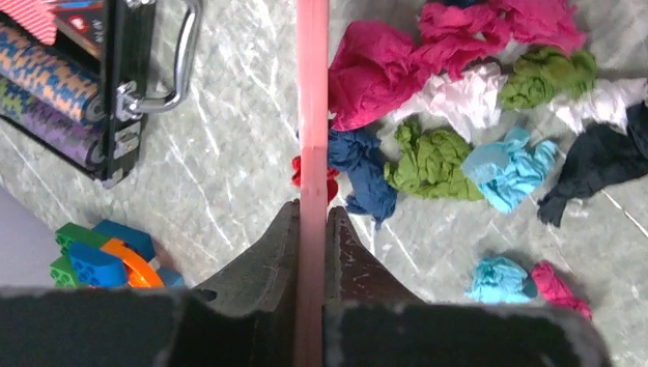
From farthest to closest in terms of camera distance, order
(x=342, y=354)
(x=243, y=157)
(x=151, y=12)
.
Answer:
1. (x=243, y=157)
2. (x=151, y=12)
3. (x=342, y=354)

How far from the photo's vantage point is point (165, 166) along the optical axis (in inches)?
16.06

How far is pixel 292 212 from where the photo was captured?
0.135 m

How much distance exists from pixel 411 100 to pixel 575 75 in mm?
90

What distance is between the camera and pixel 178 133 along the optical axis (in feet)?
1.238

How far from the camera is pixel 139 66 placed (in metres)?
0.334

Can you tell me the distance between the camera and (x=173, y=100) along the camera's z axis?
1.125ft

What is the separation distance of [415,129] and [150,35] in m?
0.206

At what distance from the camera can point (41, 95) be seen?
350 millimetres

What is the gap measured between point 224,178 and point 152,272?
152 mm

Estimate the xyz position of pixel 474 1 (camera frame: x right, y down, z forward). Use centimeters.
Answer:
(7.3, -8.8, 21.0)

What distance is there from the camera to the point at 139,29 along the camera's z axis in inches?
12.26

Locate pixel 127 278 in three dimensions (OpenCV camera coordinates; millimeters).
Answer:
(-201, 96, 466)

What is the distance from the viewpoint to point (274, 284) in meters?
0.084

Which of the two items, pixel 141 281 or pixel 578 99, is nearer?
pixel 578 99

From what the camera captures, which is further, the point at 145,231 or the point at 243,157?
the point at 145,231

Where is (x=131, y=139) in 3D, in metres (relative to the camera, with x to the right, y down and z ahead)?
(-0.156, -0.036, 0.365)

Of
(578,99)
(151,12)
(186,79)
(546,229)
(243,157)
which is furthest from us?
(243,157)

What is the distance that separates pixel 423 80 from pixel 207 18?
159 mm

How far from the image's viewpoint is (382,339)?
0.108 ft

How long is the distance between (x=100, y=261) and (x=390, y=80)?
13.97 inches

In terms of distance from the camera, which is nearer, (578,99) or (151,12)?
(578,99)

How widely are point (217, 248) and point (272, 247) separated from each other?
0.351m
